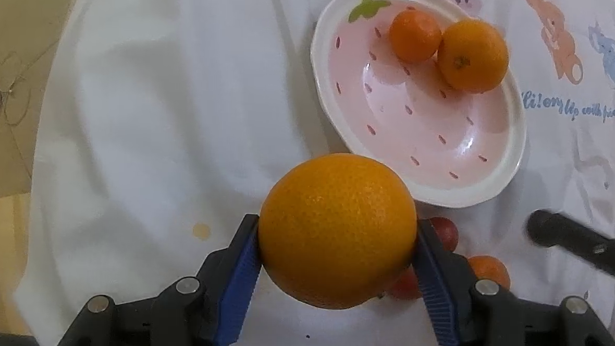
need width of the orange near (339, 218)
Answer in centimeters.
5.3 cm
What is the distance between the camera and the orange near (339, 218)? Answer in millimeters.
93 mm
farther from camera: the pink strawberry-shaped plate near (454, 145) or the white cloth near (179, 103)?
the pink strawberry-shaped plate
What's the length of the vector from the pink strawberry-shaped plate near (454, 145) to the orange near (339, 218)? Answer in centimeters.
18.5 cm
